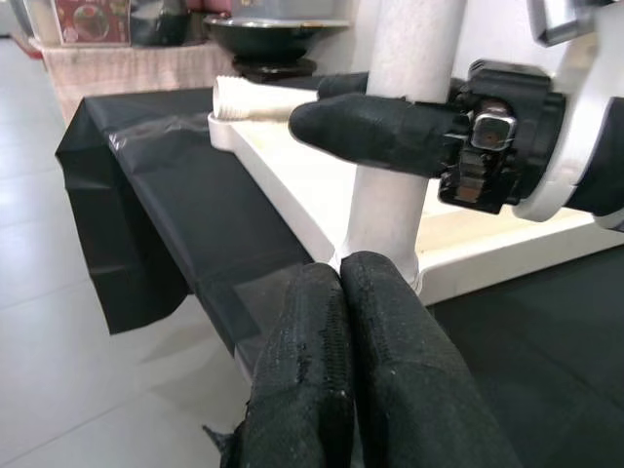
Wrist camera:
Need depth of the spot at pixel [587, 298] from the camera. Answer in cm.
29.3 cm
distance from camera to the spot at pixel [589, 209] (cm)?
16.3 cm
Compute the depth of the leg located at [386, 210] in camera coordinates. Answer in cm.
18.9 cm
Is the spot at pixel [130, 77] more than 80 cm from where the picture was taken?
Yes
